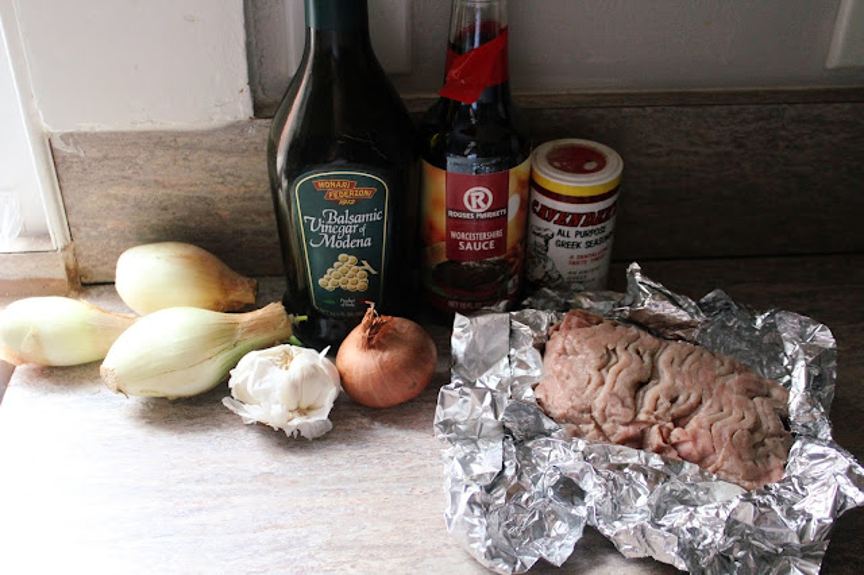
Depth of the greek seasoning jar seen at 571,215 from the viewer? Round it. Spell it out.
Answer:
Thirty-seven inches.
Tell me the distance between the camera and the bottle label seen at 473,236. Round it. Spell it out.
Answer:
Thirty-seven inches.
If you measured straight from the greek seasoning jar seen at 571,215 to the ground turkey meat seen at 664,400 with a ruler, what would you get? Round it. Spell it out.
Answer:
Six inches.
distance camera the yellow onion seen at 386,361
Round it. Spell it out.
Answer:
Thirty-five inches.
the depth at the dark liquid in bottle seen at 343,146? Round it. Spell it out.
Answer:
Thirty-five inches.
